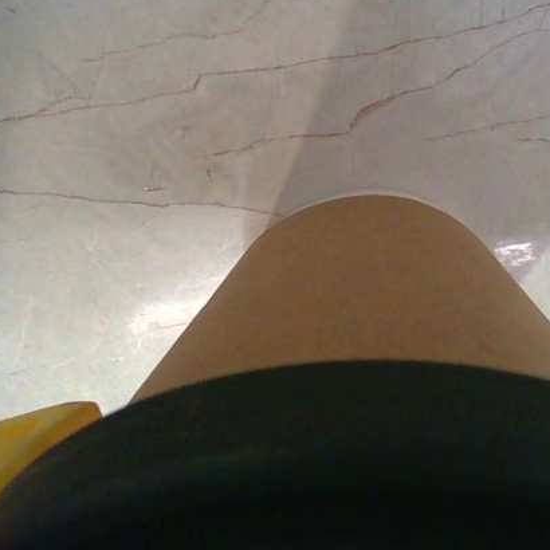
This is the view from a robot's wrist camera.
- How far the fingers are from the round black plastic lid near [370, 456]? Tell me briefly.
- The round black plastic lid near [370, 456] is located 2.0 in from the end effector's fingertips.
